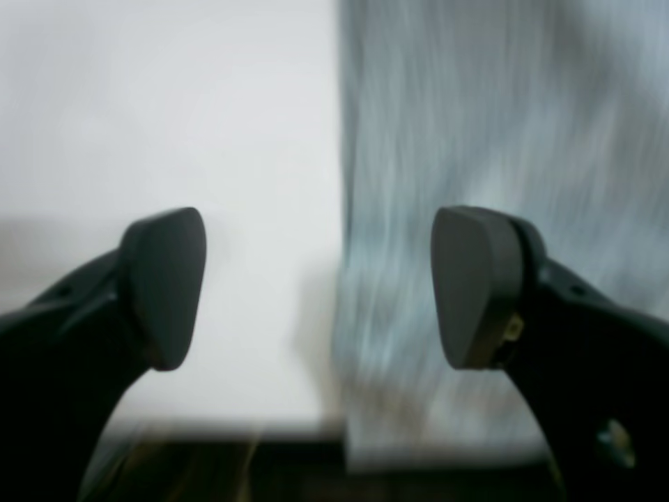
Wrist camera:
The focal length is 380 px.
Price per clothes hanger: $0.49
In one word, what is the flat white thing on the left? Table
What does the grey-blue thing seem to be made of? It seems to be made of soft fabric.
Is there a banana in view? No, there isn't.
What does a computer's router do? A router passes data between networks, such as a home network and the internet.
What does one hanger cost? One hanger costs $0.49.
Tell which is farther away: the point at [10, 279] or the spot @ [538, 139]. the point at [10, 279]
